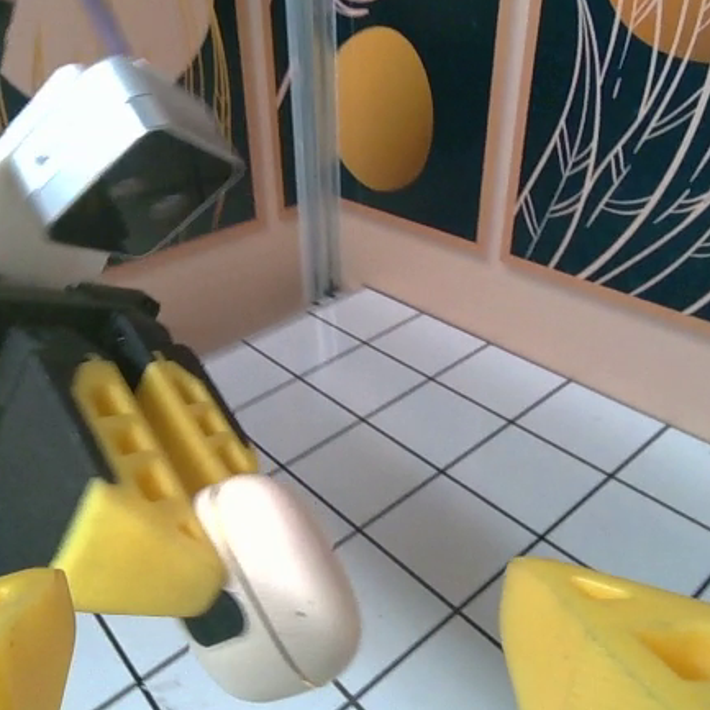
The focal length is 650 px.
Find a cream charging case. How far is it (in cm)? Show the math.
Location: (279, 632)
Edge pixels: (225, 480), (296, 692)
Size in pixels = √((296 − 225)² + (692 − 480)²) = 224 px
True size ≈ 5.0 cm
Distance = focal length × true size / size in pixels = 650 × 5.0 / 224 = 14.5 cm
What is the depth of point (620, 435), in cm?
58.9
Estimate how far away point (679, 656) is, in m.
0.070
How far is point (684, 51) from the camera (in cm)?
47.6
